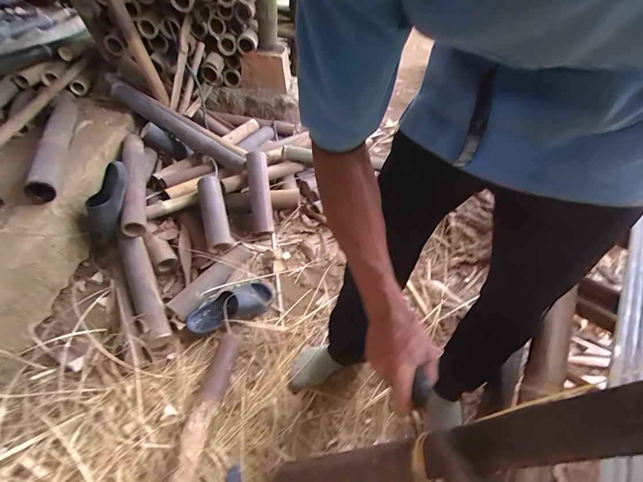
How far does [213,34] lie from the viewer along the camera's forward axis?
1466 mm

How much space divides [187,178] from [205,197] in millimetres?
171

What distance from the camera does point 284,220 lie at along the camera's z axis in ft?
4.32

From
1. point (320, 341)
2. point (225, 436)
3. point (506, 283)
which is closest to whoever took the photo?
point (506, 283)

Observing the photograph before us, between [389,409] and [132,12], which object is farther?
[132,12]

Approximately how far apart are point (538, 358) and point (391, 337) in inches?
14.20

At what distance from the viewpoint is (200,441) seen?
72.4 centimetres

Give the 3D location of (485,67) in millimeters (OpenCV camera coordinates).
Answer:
(206, -217, 407)

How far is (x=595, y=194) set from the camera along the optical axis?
1.439ft

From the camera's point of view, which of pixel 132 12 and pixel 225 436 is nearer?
pixel 225 436

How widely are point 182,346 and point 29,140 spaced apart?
3.234ft

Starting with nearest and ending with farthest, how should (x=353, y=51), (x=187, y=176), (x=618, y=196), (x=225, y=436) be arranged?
1. (x=353, y=51)
2. (x=618, y=196)
3. (x=225, y=436)
4. (x=187, y=176)

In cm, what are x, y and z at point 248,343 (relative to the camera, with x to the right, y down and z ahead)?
(-21.5, 30.1, 95.8)

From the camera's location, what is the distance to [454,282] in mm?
1141

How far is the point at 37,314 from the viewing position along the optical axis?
33.63 inches

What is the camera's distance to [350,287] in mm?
806

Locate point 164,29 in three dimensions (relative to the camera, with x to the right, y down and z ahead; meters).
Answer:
(-0.689, -0.925, 1.422)

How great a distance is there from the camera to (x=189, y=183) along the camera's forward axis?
49.58 inches

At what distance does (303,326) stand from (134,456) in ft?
1.66

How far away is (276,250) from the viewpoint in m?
1.22

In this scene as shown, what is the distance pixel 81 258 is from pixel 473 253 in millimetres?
1294

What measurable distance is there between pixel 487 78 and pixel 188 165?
1198 millimetres
